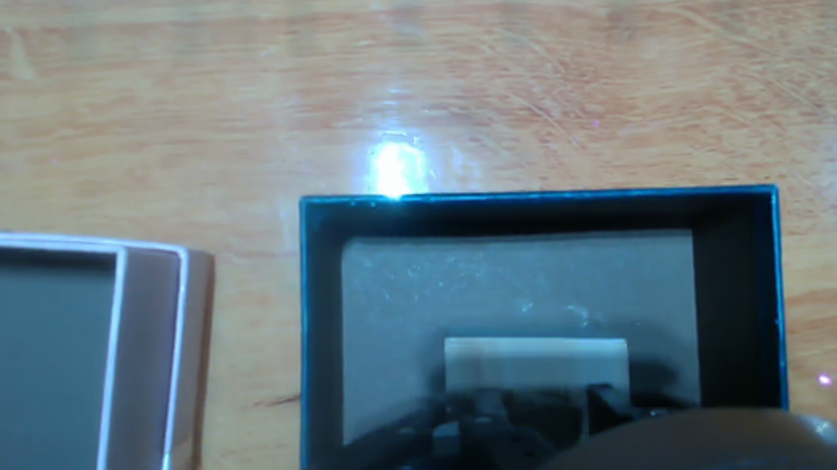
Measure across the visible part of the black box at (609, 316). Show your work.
True size ≈ 14.7 cm
Edges: (304, 331), (782, 308)
Apparent size = √((782 − 304)² + (331 − 308)²) = 479 px
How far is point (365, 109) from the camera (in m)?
0.298
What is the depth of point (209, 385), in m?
0.291
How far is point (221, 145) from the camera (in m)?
0.297
